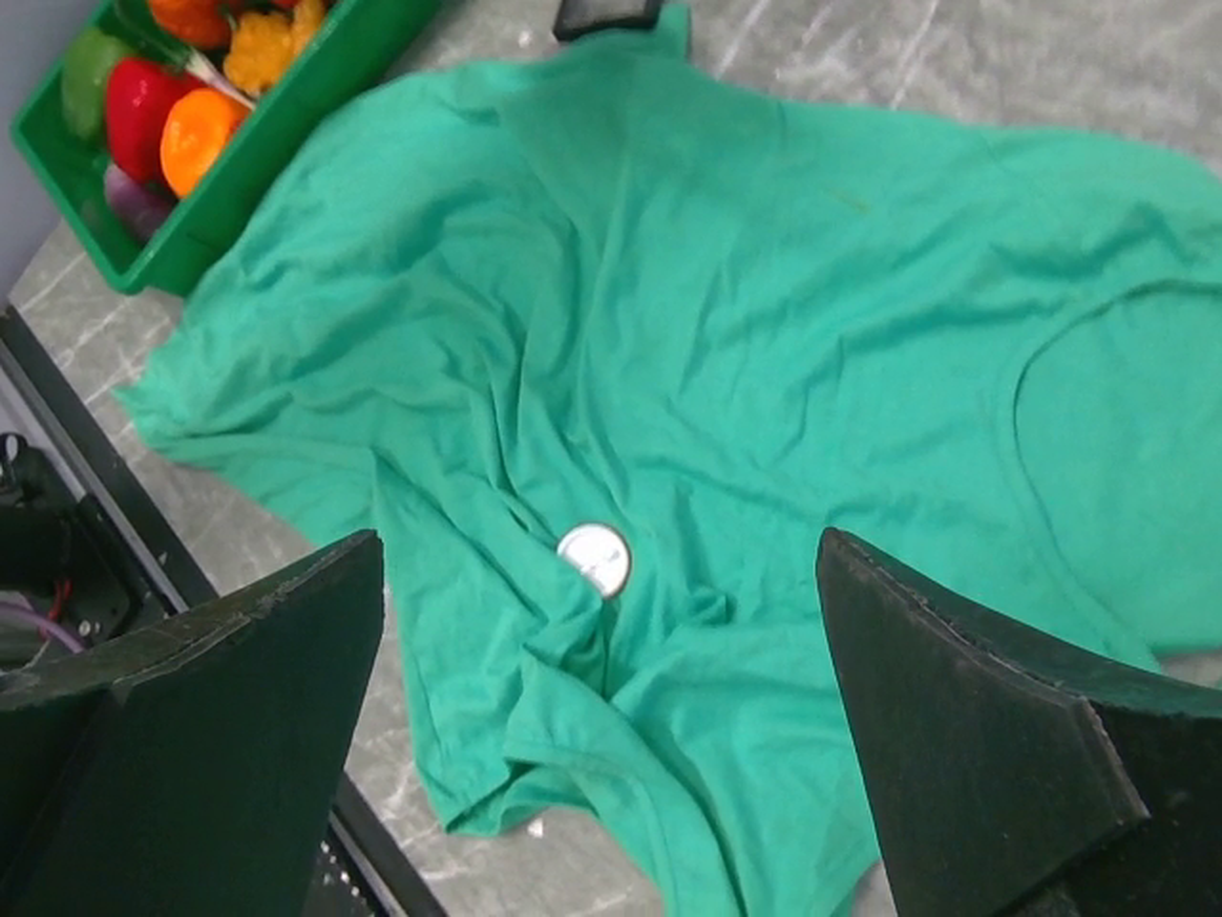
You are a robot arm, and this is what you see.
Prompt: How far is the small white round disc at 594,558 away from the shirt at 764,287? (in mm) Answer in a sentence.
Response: The actual distance between the small white round disc at 594,558 and the shirt at 764,287 is close to 175 mm.

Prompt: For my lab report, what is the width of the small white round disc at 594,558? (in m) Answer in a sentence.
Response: The small white round disc at 594,558 measures 0.030 m across.

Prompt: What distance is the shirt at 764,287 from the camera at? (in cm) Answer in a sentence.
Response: The distance between the lens and the shirt at 764,287 is 40.7 cm.

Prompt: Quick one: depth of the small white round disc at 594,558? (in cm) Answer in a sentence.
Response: In camera coordinates, the small white round disc at 594,558 has a depth of 41.4 cm.

